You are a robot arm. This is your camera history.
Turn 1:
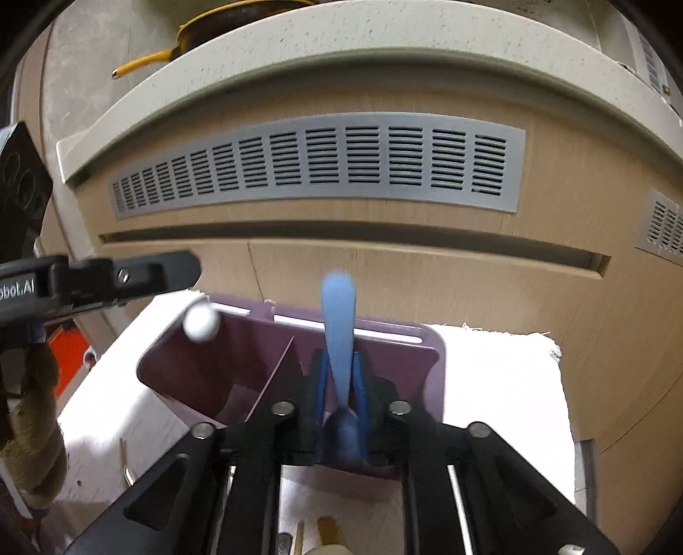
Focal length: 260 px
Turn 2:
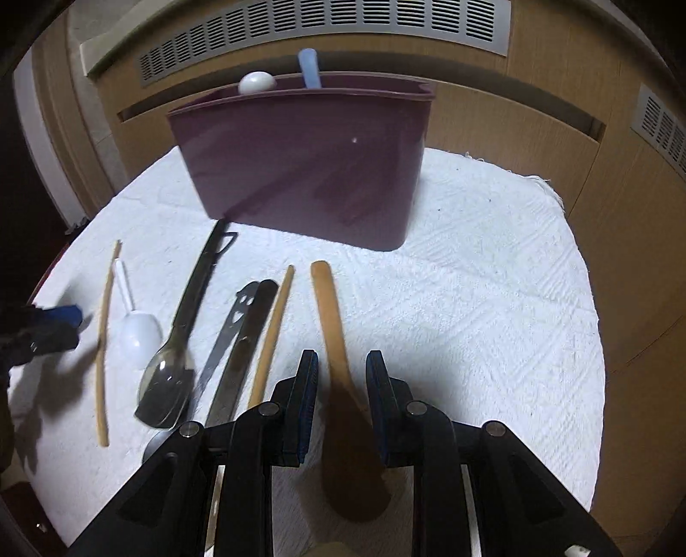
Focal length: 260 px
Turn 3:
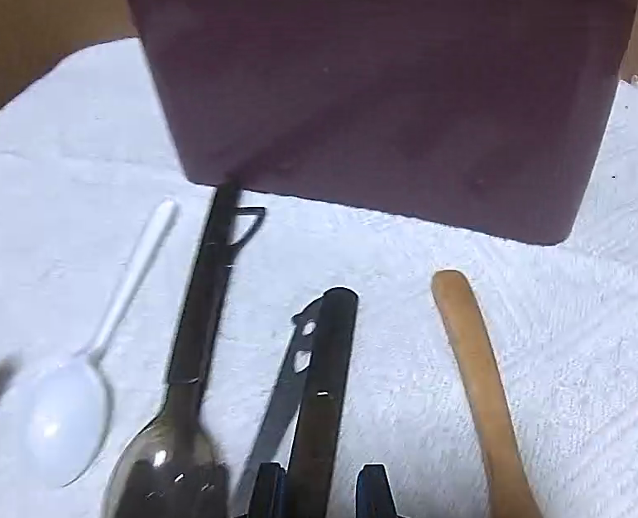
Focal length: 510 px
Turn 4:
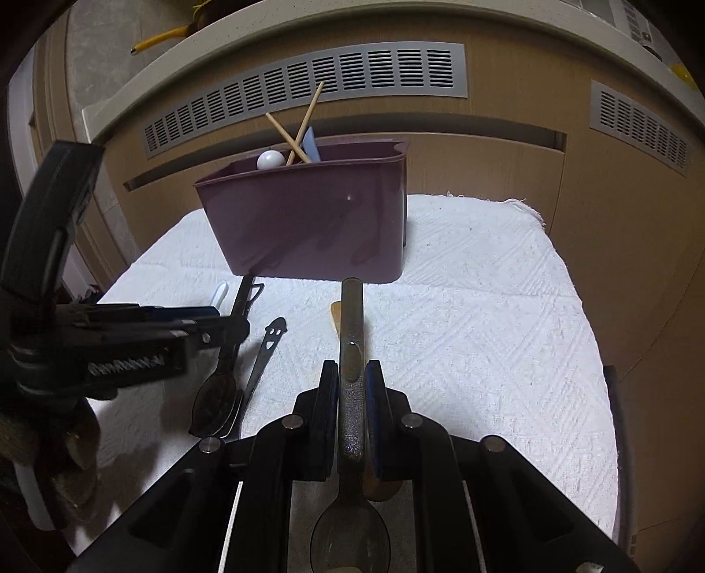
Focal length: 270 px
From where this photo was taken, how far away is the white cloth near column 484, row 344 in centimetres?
~16.9 centimeters
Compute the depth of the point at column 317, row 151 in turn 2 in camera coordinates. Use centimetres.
~13.1 centimeters
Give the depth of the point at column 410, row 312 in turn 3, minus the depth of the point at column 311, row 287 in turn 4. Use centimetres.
-6.8 centimeters
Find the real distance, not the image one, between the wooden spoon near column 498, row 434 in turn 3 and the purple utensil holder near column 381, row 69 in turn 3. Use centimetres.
~12.1 centimeters
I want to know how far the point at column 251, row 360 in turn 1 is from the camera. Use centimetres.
~20.2 centimeters
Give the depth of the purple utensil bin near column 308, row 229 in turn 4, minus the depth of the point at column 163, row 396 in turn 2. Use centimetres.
9.9 centimeters
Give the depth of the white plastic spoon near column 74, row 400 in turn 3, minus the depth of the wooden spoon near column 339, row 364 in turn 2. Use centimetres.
2.4 centimeters
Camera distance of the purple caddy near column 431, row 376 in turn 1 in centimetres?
~12.7 centimeters
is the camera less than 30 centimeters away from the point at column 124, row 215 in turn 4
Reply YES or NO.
NO
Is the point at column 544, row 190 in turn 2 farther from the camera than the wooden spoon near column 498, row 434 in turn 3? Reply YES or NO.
YES
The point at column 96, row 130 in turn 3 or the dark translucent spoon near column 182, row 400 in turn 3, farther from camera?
the point at column 96, row 130 in turn 3
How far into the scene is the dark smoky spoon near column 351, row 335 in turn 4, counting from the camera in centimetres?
~14.5 centimeters
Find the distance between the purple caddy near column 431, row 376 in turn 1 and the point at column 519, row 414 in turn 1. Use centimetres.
~15.4 centimeters
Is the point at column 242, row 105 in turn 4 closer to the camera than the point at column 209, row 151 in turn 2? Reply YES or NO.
NO
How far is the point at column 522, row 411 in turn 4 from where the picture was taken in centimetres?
~12.8 centimeters
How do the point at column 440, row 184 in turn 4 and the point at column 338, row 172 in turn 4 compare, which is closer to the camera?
the point at column 338, row 172 in turn 4
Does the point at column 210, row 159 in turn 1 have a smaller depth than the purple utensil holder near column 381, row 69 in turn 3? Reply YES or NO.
NO
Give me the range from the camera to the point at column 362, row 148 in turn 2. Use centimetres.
~12.2 centimeters
